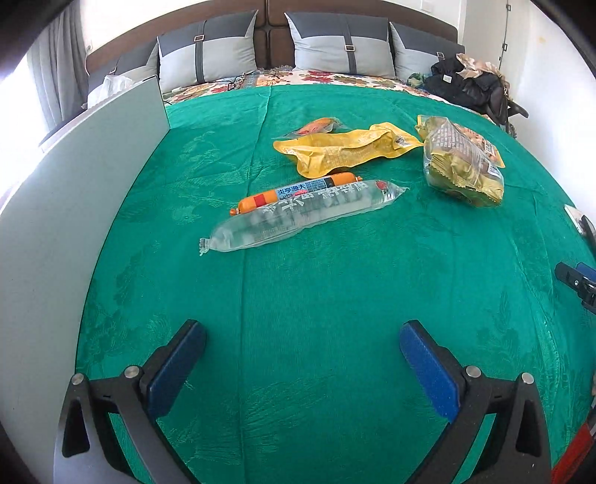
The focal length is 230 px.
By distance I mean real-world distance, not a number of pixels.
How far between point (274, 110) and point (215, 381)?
0.34 m

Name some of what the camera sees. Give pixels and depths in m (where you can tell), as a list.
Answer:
- long clear packet (298, 212)
- grey flat-sided box (75, 208)
- small orange packet (317, 126): 0.209 m
- gold-green bag (462, 159): 0.134 m
- green bedspread (298, 282): 0.126 m
- orange sausage (298, 191): 0.151 m

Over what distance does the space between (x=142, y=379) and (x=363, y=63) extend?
4.413 ft

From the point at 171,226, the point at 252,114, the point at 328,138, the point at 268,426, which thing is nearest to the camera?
the point at 268,426

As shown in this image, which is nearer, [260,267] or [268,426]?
[268,426]

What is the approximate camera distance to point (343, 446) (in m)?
0.08

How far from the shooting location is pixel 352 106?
0.31 m

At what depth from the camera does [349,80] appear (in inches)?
30.15

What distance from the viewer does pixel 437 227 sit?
153mm

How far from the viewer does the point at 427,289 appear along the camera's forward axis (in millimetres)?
123

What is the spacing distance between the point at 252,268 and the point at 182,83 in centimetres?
125.5

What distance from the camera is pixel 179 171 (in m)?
0.20

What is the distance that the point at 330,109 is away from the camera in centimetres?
29.3

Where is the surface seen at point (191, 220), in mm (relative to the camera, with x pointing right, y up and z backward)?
(-81, 26, -156)

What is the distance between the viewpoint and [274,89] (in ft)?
1.23

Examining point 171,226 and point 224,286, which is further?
point 171,226

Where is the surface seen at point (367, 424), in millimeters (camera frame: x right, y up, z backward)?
(30, -77, -82)

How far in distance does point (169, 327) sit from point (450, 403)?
0.14 metres
